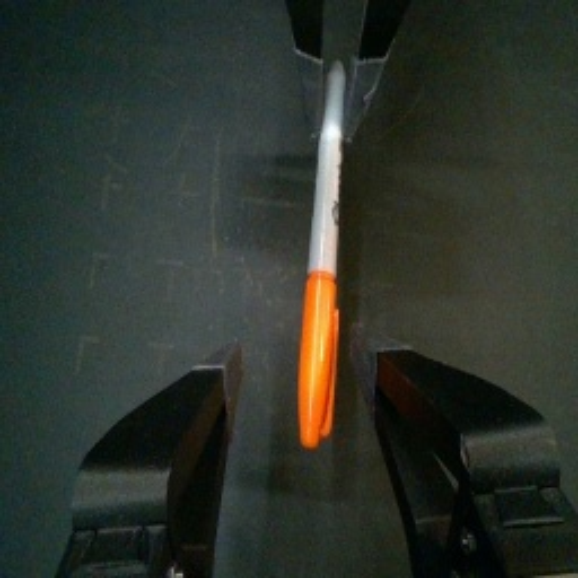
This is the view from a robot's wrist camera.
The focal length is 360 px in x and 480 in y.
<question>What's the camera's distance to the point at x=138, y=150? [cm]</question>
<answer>The camera is 25.2 centimeters from the point at x=138, y=150.</answer>
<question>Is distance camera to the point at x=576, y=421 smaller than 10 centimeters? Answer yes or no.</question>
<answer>no</answer>
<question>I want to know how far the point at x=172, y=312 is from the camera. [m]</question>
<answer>Estimated at 0.227 meters.</answer>
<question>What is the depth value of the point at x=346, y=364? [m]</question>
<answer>Estimated at 0.227 meters.</answer>
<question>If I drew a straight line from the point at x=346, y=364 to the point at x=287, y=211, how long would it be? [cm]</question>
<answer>I'd say 8.7 centimeters.</answer>
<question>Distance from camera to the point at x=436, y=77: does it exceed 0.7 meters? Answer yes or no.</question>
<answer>no</answer>
